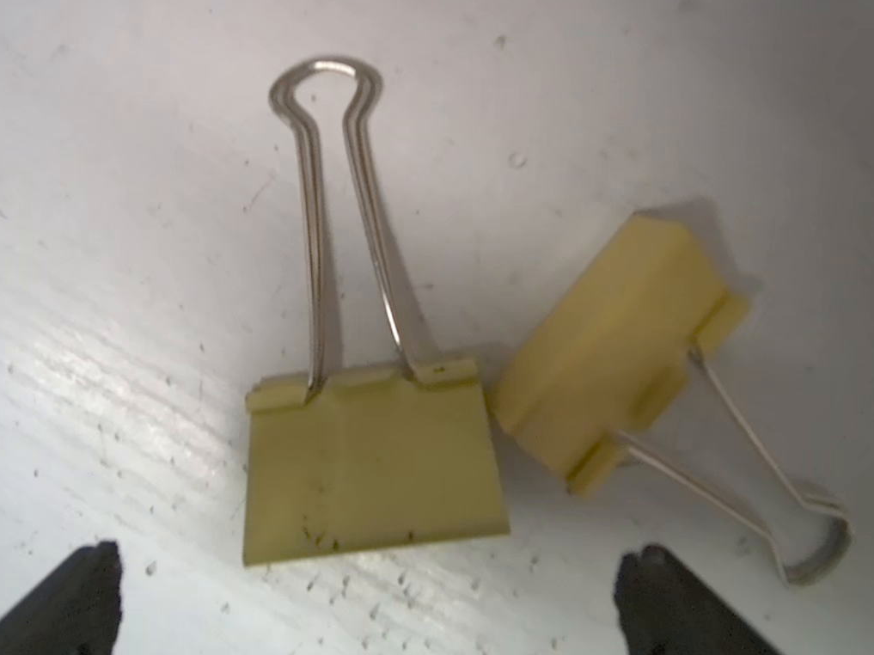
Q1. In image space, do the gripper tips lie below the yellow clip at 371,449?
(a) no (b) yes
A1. b

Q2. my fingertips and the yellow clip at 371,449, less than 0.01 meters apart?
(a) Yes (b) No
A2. b

